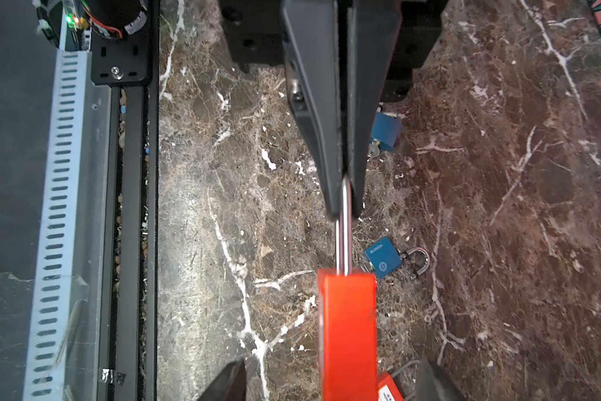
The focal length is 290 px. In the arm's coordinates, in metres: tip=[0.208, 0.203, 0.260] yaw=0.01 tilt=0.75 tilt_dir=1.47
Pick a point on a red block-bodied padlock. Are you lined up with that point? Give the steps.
Red block-bodied padlock: pixel (348, 334)
Where the gripper would land if lowered vertically: (322, 370)
Gap right in the picture ~ 0.009 m
Gap up in the picture ~ 0.012 m
Picture right, in the arm's axes = (cos(yaw), sin(yaw)) = (cos(0.01), sin(0.01)) = (1.000, 0.010)
Picture up, in the arm's axes = (-sin(yaw), cos(yaw)) = (-0.010, 1.000)
Move = gap right * picture right + gap up * picture up = 0.009 * (1.000, 0.010) + 0.012 * (-0.010, 1.000) = (0.009, 0.012) m
Target = tip + move = (0.208, 0.203) + (0.009, 0.012) = (0.217, 0.215) m
Length of the move = sqrt(0.009**2 + 0.012**2) = 0.015 m
Lined up (within 0.02 m)? 0.015 < 0.02, so yes
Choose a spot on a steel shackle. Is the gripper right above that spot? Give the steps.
Steel shackle: pixel (343, 242)
Where the gripper would land if lowered vertically: (322, 370)
Gap right in the picture ~ 0.008 m
Gap up in the picture ~ 0.044 m
Picture right, in the arm's axes = (cos(yaw), sin(yaw)) = (cos(0.01), sin(0.01)) = (1.000, 0.010)
Picture up, in the arm's axes = (-sin(yaw), cos(yaw)) = (-0.010, 1.000)
Move = gap right * picture right + gap up * picture up = 0.008 * (1.000, 0.010) + 0.044 * (-0.010, 1.000) = (0.008, 0.044) m
Target = tip + move = (0.208, 0.203) + (0.008, 0.044) = (0.216, 0.247) m
Length of the move = sqrt(0.008**2 + 0.044**2) = 0.045 m
Lined up (within 0.02 m)? 0.045 >= 0.02, so no
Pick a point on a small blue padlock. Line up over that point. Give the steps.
Small blue padlock: pixel (383, 255)
Where the gripper would land if lowered vertically: (322, 370)
Gap right in the picture ~ 0.096 m
Gap up in the picture ~ 0.073 m
Picture right, in the arm's axes = (cos(yaw), sin(yaw)) = (cos(0.01), sin(0.01)) = (1.000, 0.010)
Picture up, in the arm's axes = (-sin(yaw), cos(yaw)) = (-0.010, 1.000)
Move = gap right * picture right + gap up * picture up = 0.096 * (1.000, 0.010) + 0.073 * (-0.010, 1.000) = (0.095, 0.074) m
Target = tip + move = (0.208, 0.203) + (0.095, 0.074) = (0.303, 0.277) m
Length of the move = sqrt(0.095**2 + 0.074**2) = 0.120 m
Lined up before moving (within 0.02 m)? 0.120 >= 0.02, so no
